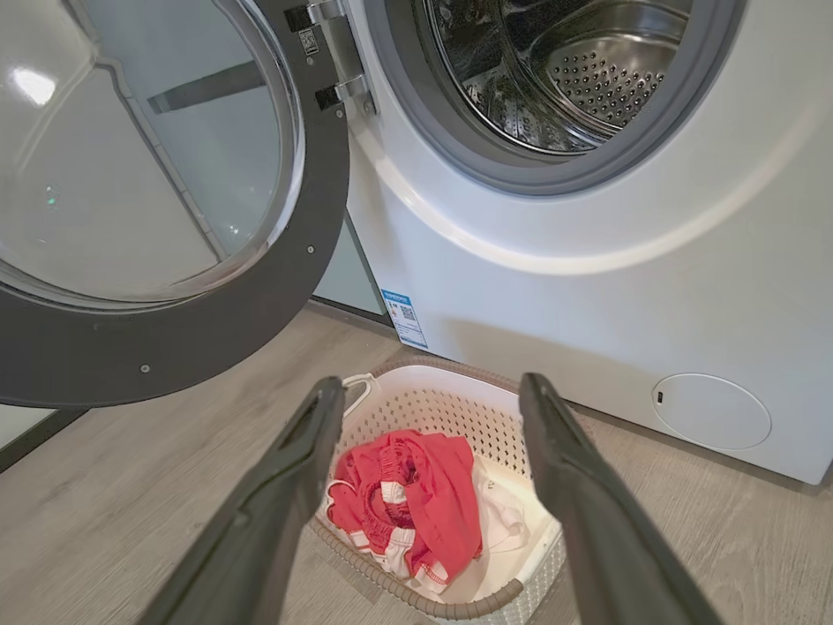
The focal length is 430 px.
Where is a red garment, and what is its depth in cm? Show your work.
Position in the image: (402, 491)
Opposite edges: (394, 432), (409, 576)
Size in the image = sqrt((409 - 394)^2 + (576 - 432)^2) = 145 px
Real size ≈ 14.4 cm
Depth = focal length * real size / size in the image = 430 * 14.4 / 145 = 42.7 cm
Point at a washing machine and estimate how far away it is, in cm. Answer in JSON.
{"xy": [645, 182], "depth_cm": 35.9}
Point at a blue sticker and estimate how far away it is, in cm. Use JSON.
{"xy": [398, 305], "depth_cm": 70.7}
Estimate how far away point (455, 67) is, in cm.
48.4
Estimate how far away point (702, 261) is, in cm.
34.9
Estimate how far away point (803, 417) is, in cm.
37.7
